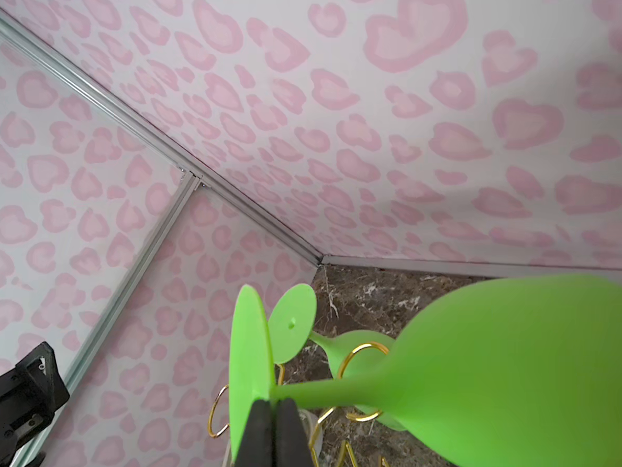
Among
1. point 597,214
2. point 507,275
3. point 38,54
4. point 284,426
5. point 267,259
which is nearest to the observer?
point 284,426

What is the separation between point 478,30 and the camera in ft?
0.983

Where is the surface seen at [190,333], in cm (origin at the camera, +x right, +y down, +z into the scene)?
(-29.1, 22.1, 81.7)

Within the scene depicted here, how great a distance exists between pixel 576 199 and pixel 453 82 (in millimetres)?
188

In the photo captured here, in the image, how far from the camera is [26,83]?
63.6 centimetres

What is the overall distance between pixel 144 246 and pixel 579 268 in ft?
2.462

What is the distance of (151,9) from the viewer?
0.444 metres

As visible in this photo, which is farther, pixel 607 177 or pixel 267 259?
pixel 267 259

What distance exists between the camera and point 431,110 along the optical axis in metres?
0.391

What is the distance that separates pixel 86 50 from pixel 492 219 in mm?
729

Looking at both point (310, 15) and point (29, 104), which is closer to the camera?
point (310, 15)

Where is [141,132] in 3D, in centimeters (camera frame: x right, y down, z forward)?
(-37.9, -20.9, 73.4)

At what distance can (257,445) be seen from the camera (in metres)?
0.074

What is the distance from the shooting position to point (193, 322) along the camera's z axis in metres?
0.822

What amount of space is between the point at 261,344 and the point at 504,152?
0.384 meters

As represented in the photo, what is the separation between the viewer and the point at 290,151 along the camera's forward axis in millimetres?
592

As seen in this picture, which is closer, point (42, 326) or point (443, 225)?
point (443, 225)

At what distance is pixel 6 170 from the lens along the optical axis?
619 mm

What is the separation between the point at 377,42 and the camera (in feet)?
1.144

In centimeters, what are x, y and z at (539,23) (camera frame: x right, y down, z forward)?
(16.7, -14.7, 27.9)

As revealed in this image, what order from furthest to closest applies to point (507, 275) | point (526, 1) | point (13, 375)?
1. point (507, 275)
2. point (13, 375)
3. point (526, 1)

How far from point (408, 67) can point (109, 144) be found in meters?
0.649

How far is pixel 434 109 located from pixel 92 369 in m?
0.776
